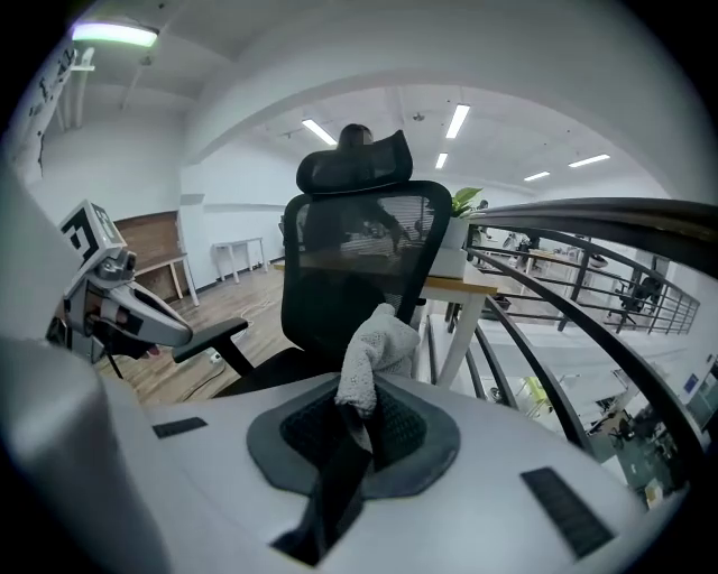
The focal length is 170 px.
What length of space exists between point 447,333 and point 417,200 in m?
1.22

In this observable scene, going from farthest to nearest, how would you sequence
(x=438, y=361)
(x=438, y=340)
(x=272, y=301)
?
(x=272, y=301) > (x=438, y=340) > (x=438, y=361)

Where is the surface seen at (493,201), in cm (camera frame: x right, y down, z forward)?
(407.8, -275.2, 407.1)

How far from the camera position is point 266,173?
3.12m

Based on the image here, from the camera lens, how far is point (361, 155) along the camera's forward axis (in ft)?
1.27

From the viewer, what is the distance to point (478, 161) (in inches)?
137.94

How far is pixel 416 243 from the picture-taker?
1.180 ft

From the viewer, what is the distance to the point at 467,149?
329.4 centimetres

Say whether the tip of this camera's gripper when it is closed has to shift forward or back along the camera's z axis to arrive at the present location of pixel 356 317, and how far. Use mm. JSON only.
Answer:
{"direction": "forward", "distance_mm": 337}

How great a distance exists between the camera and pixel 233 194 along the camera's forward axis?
8.430ft

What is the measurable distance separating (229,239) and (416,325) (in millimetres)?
3581

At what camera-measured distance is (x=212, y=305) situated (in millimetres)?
1836

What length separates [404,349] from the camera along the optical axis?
4.69 inches

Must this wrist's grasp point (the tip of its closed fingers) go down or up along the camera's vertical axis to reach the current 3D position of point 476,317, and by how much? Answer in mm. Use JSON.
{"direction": "down", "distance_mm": 38}

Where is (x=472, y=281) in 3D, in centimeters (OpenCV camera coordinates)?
(33.7, -2.5, 45.4)

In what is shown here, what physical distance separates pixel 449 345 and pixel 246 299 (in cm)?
239.6

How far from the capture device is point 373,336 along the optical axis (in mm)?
113

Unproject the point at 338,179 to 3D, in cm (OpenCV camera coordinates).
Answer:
(-6.5, -31.4, 42.8)

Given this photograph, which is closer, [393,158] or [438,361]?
[393,158]

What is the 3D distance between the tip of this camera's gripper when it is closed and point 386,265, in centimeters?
31.8

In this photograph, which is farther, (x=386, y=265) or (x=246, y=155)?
(x=246, y=155)

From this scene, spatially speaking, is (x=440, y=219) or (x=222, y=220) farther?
(x=222, y=220)

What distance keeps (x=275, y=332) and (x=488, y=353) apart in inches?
62.06

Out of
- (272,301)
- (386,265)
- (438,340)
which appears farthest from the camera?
(272,301)

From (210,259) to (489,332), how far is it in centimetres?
408.1

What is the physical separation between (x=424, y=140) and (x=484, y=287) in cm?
494.0

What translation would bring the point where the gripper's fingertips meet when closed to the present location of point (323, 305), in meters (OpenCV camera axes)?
(-0.102, -0.008, 0.380)
